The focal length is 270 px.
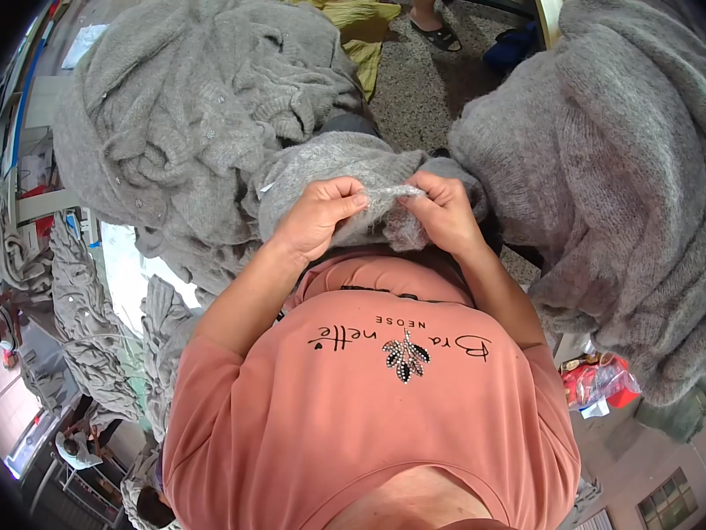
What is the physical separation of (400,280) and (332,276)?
0.088 m

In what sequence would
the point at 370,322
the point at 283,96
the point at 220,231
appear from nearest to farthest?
the point at 370,322 → the point at 283,96 → the point at 220,231

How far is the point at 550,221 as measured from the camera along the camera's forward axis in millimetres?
247

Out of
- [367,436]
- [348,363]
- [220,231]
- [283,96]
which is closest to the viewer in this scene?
[367,436]

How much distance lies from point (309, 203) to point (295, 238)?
3.7 cm

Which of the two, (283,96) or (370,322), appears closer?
(370,322)

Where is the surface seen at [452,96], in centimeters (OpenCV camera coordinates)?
(36.4, -63.7, 82.7)

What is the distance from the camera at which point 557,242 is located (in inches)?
10.48

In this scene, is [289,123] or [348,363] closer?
[348,363]

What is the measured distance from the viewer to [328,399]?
0.568 feet

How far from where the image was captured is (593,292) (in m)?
0.250

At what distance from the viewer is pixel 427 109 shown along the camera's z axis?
0.858m

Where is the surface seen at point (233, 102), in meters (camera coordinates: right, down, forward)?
(-0.207, -0.277, 0.370)

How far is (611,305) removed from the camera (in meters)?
0.228

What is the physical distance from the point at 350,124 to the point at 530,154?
308mm

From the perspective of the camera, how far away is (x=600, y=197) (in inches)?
6.43

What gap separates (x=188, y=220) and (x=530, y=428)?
621 millimetres

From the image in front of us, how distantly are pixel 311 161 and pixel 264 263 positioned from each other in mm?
181

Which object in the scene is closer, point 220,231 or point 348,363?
point 348,363

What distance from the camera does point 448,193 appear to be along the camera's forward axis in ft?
0.823

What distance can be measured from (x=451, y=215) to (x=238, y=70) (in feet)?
1.537

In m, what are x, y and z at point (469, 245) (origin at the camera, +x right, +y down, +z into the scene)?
(0.118, -0.020, 0.257)

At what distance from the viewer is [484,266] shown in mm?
265
